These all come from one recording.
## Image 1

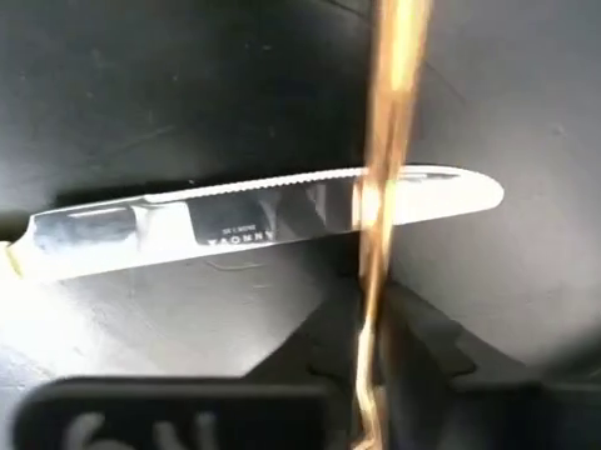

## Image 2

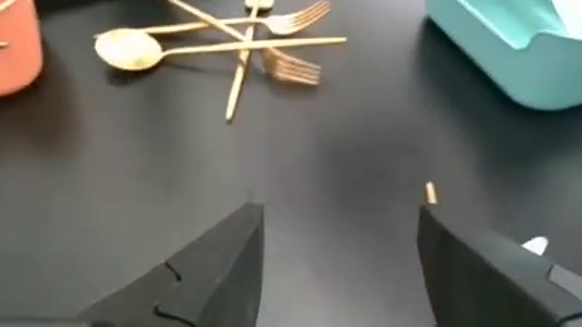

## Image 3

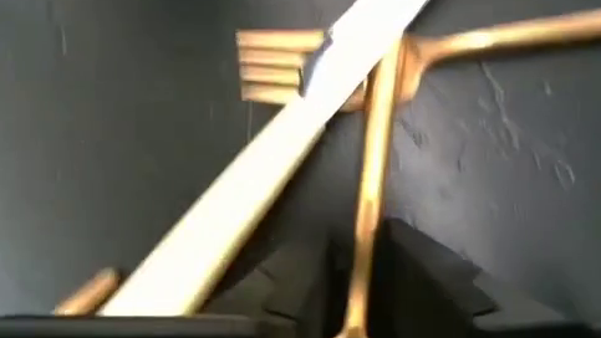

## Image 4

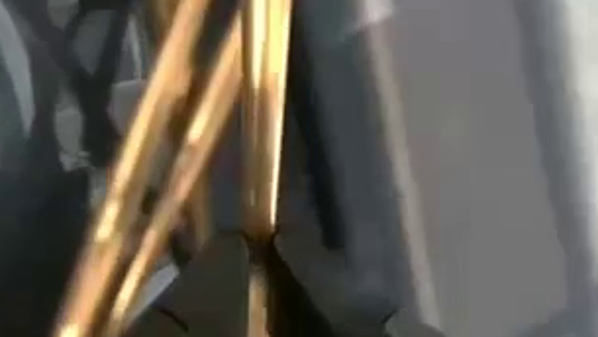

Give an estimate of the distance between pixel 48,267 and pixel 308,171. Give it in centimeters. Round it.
7 cm
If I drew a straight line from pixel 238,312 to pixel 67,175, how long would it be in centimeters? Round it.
Around 9 cm.
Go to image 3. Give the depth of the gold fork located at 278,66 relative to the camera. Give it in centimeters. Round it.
It's 11 cm away.
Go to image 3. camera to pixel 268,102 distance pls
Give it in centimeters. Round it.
It's about 11 cm away.
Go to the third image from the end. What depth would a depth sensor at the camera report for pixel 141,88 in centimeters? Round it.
Close to 40 cm.
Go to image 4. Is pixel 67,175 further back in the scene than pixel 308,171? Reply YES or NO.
NO
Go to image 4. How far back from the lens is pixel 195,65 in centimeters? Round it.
Looks like 11 cm.
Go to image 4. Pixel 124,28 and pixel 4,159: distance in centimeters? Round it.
Roughly 4 cm.
